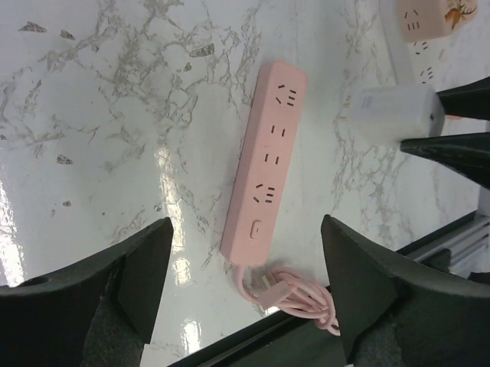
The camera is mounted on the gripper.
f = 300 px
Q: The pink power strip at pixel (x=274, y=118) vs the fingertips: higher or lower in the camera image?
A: In the camera image, the pink power strip at pixel (x=274, y=118) appears higher than the fingertips.
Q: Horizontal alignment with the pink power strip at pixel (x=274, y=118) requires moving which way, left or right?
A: Relative to the end effector, the pink power strip at pixel (x=274, y=118) falls on the right.
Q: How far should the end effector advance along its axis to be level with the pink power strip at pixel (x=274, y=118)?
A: Projected onto the approach axis, the distance from the fingertips to the pink power strip at pixel (x=274, y=118) comes to 15.2 cm.
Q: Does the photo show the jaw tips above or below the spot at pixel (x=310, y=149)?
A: The jaw tips appear below the spot at pixel (x=310, y=149) in the photo.
